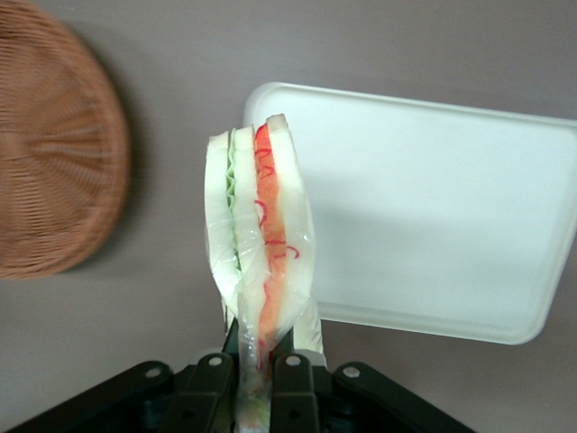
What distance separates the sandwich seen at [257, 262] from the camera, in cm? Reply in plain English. The z-distance from the camera to the sandwich seen at [257, 262] is 13.3 cm.
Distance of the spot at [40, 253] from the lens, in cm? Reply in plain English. The camera sees the spot at [40, 253] at a depth of 39.9 cm.
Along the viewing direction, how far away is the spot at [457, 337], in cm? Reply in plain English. Along the camera's viewing axis, the spot at [457, 337] is 43.8 cm out.
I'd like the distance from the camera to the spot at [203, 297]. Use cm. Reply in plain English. From where the picture was taken, the spot at [203, 297] is about 44.3 cm away.
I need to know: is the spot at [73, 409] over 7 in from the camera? Nope
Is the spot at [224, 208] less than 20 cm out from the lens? Yep
